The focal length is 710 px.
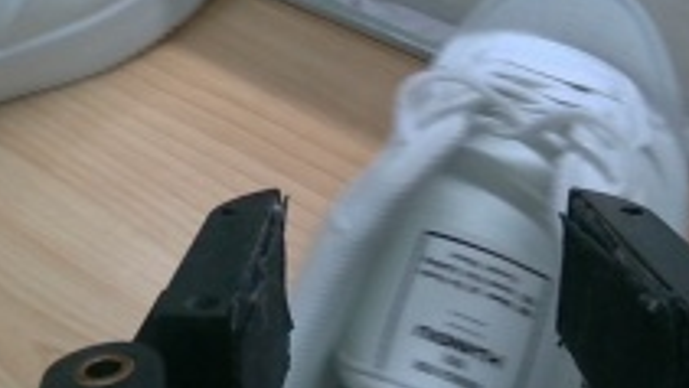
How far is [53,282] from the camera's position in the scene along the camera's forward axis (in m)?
0.271

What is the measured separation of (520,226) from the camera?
0.180 m

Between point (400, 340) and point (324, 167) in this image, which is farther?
point (324, 167)

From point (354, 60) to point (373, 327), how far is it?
0.633ft

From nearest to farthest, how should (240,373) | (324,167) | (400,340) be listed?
(240,373) → (400,340) → (324,167)

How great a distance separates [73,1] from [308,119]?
0.116m

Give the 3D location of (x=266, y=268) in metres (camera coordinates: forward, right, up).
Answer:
(0.089, -0.010, -0.009)

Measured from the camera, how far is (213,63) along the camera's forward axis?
0.344 metres

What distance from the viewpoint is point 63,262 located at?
277 millimetres

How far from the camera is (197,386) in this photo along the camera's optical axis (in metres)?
0.074

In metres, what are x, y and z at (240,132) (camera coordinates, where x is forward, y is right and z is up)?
(0.315, -0.046, 0.027)

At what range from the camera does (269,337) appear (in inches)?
3.48

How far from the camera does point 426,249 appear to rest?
0.178 metres

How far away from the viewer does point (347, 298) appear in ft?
0.563

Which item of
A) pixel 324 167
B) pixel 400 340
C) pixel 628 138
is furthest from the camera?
pixel 324 167

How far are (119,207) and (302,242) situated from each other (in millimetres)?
79

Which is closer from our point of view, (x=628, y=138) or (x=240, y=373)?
(x=240, y=373)

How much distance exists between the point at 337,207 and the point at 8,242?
0.172m

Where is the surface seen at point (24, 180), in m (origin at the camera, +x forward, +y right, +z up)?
(0.304, -0.136, 0.005)

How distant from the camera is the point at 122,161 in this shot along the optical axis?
0.308 metres

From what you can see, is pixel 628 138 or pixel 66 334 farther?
pixel 66 334

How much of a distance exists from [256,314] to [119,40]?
28.7 cm
